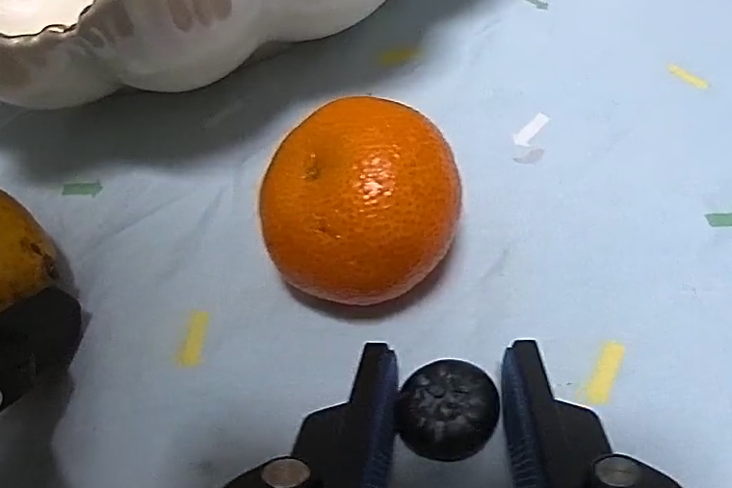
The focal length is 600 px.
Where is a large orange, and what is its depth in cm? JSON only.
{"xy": [359, 195], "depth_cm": 11.6}
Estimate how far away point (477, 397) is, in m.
0.116
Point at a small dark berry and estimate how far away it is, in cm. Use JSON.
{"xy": [447, 409], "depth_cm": 11.3}
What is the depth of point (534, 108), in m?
0.178
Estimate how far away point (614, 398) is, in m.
0.122
